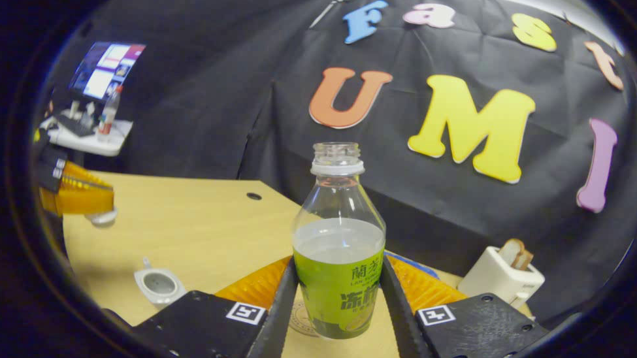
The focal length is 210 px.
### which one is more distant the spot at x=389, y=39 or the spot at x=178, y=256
the spot at x=389, y=39

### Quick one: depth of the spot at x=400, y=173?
58.1 cm

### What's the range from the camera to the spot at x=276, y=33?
89.7 cm

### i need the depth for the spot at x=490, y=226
39.8 cm

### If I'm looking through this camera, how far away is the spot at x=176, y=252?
30.2 cm

